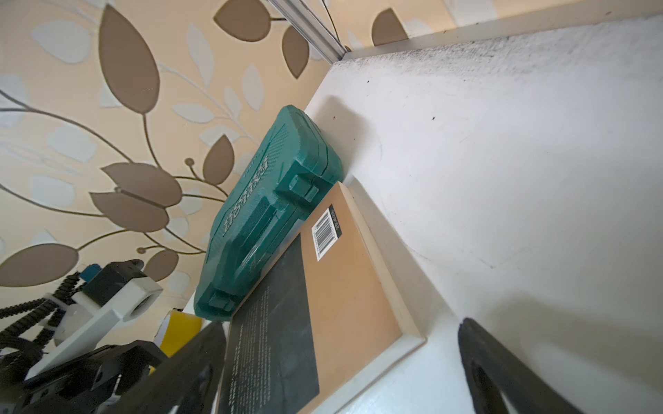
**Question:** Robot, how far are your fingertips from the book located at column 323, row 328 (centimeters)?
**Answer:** The book is located 6.7 centimetres from the end effector's fingertips.

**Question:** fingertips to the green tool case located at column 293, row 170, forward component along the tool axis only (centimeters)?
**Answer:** Looking down the gripper's axis, the fingertips are behind the green tool case by 15.6 centimetres.

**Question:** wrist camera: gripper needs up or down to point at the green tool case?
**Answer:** In the camera picture, the vertical way to aim at the green tool case is up.

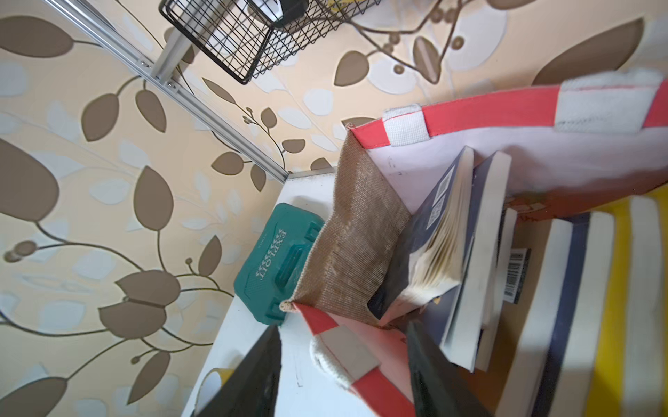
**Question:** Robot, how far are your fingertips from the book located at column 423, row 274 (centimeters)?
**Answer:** The book located at column 423, row 274 is located 9.9 centimetres from the end effector's fingertips.

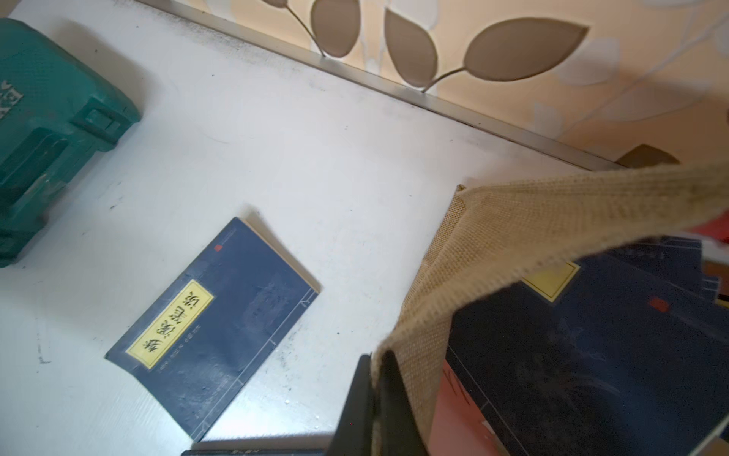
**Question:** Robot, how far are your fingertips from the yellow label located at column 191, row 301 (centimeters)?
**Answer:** The yellow label located at column 191, row 301 is located 28.5 centimetres from the end effector's fingertips.

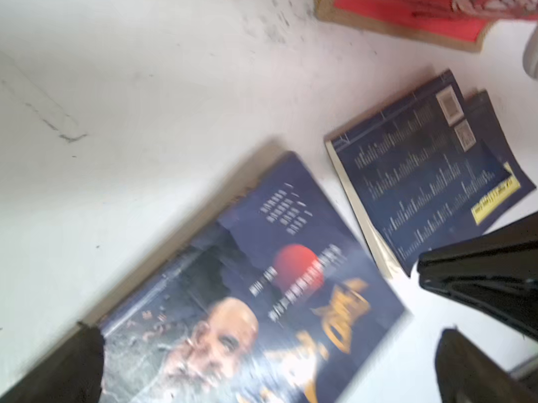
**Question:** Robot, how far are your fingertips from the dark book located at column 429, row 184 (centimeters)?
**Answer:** The dark book located at column 429, row 184 is located 28.3 centimetres from the end effector's fingertips.

